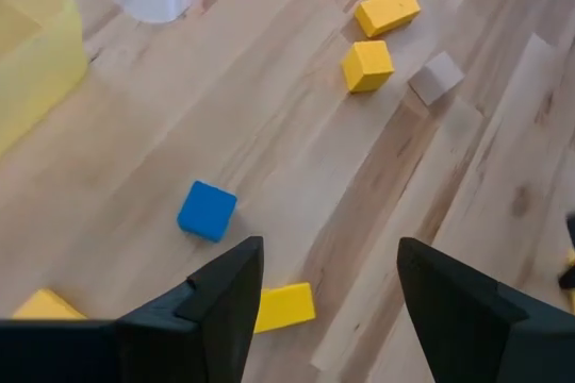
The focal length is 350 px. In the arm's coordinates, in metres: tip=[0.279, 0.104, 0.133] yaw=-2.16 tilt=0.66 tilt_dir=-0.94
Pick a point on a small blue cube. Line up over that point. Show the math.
Small blue cube: pixel (206, 211)
Where the gripper would land: (268, 274)
Offset right in the picture ≈ -0.045 m
Offset up in the picture ≈ 0.038 m
Picture right, in the arm's axes = (cos(yaw), sin(yaw)) = (cos(-2.16), sin(-2.16)) = (-0.556, -0.831)
Picture up, in the arm's axes = (-sin(yaw), cos(yaw)) = (0.831, -0.556)
Move = offset right × picture right + offset up × picture up = -0.045 × (-0.556, -0.831) + 0.038 × (0.831, -0.556) = (0.057, 0.016) m
New position = tip + move = (0.279, 0.104) + (0.057, 0.016) = (0.336, 0.120) m
Length of the move = √(0.057² + 0.016²) = 0.059 m
Lined up before moving (within 0.02 m)? 0.059 ≥ 0.02, so no
